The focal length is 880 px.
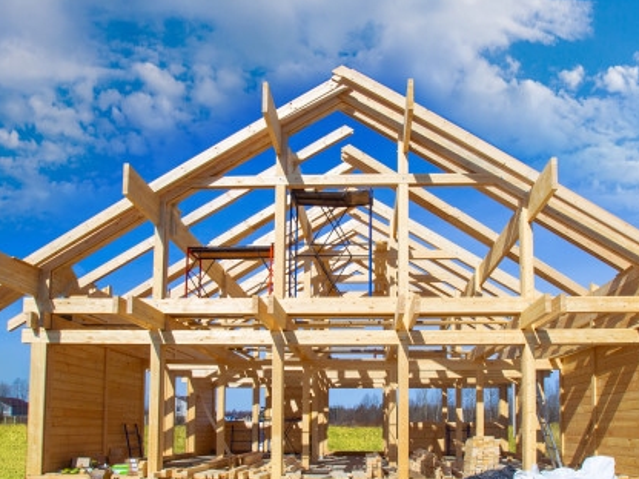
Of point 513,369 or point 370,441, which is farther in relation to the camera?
point 370,441

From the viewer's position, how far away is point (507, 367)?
1776cm

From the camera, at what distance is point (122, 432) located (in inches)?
799

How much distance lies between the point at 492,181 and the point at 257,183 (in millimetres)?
3841

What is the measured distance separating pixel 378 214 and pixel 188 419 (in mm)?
9307

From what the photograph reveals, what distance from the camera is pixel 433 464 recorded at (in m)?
18.3

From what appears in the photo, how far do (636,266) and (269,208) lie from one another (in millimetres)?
6756

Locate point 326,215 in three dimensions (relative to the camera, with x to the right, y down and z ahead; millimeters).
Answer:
(150, -514, 18912)

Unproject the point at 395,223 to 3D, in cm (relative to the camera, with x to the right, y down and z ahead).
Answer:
(146, -31, 1684)

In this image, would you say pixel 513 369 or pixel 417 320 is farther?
pixel 513 369

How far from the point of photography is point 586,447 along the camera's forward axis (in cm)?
1670

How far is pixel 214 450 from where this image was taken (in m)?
27.6

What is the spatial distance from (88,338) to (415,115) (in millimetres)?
6364

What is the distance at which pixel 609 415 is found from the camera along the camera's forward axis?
15261mm

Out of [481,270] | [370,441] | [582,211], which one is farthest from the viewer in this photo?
[370,441]

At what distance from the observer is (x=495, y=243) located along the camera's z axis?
15.7 metres

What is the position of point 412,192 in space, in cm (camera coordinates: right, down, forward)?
(166, -84, 1566)

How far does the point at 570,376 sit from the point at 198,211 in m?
8.88

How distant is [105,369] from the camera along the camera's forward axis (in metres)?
18.5

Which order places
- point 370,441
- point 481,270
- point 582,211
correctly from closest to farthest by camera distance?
1. point 582,211
2. point 481,270
3. point 370,441

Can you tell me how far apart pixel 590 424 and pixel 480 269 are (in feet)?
11.9

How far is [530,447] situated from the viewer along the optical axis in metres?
13.0

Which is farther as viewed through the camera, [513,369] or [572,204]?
[513,369]
